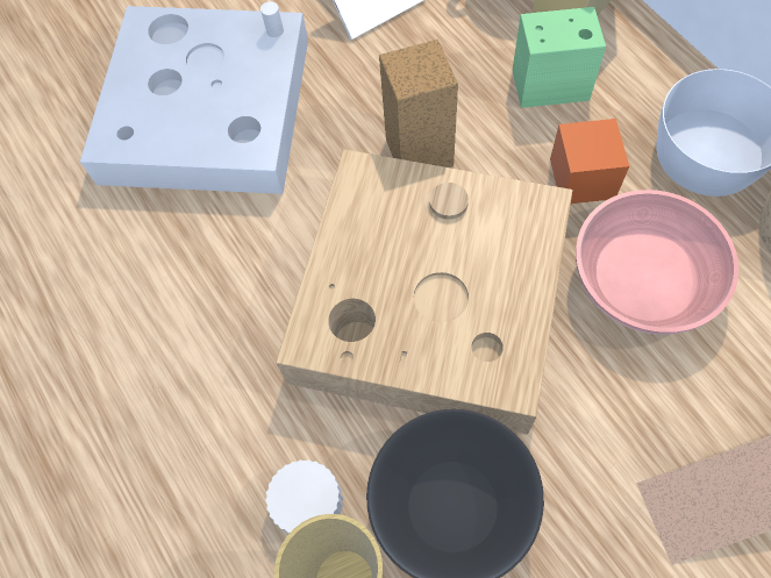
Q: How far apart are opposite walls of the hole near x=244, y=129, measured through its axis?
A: about 1.2 in
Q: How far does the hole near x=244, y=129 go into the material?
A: about 0.8 in
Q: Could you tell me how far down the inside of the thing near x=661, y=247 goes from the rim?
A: about 1.3 in
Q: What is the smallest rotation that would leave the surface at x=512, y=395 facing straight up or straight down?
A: about 0 degrees
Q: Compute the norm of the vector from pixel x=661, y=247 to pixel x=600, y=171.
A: about 3.6 in
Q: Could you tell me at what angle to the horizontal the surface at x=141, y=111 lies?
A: about 0 degrees
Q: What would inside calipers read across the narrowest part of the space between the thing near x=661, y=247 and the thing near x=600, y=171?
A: about 0.7 in
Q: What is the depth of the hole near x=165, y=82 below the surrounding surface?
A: about 0.6 in
